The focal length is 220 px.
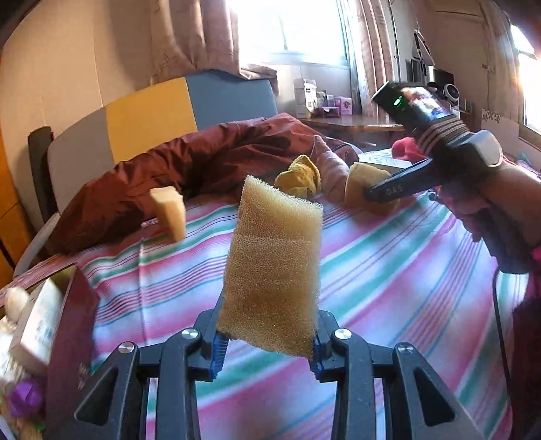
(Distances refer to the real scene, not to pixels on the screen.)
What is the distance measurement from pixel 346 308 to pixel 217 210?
0.234 meters

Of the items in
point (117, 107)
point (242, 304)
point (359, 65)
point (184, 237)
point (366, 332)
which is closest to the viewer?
point (242, 304)

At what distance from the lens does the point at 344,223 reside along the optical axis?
26.3 cm

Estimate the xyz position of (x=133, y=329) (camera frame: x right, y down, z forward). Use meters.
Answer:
(-0.123, 0.096, 0.146)

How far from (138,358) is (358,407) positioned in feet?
0.256

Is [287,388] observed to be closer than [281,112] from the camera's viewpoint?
Yes

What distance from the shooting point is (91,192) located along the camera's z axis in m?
0.239

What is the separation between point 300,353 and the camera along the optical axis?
0.072 meters

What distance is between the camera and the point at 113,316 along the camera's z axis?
0.158 meters

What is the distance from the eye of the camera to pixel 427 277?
165 mm

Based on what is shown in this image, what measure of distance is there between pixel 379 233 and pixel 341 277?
0.299ft

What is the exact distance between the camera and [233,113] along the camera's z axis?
2.712 feet

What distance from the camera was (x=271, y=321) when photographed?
78mm

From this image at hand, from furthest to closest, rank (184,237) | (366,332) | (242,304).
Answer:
(184,237), (366,332), (242,304)

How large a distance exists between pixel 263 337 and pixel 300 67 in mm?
1456

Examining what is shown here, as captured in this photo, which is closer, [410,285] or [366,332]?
[366,332]

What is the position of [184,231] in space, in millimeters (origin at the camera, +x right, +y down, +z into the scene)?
(-113, 14, 266)

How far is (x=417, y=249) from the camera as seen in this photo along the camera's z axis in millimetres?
202

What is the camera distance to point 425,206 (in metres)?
0.280

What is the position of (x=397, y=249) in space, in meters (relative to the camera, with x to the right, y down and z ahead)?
(0.141, 0.030, 0.209)

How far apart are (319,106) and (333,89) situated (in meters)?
0.289

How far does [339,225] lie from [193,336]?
0.733 feet

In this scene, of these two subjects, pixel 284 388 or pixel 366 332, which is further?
pixel 366 332
